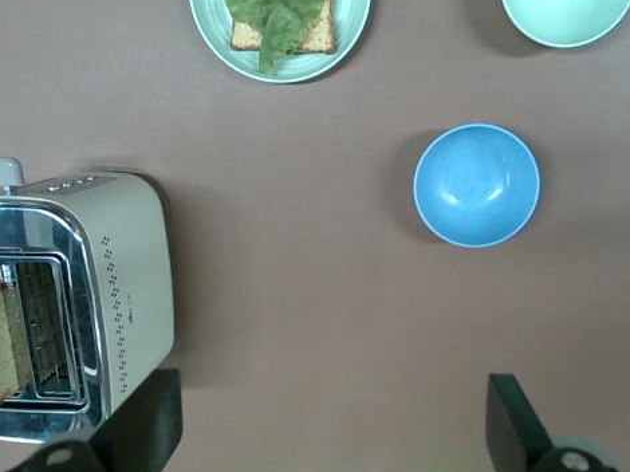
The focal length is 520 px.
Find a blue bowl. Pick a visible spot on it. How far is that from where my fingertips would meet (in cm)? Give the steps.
Where the fingertips would meet: pixel (334, 402), depth ≈ 16.4 cm
Blue bowl: pixel (477, 172), depth ≈ 59.6 cm
Ahead = object depth - fingertip depth = 59.6 - 16.4 = 43.2 cm
Right of the fingertips ≈ 13.7 cm
Down from the fingertips ≈ -10.0 cm
Straight-line distance = √(ahead² + right² + down²) = √(43.2² + 13.7² + (-10.0)²) = 46.4 cm
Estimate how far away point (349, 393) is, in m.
0.680
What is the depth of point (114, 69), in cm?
60.8
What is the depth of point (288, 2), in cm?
55.0
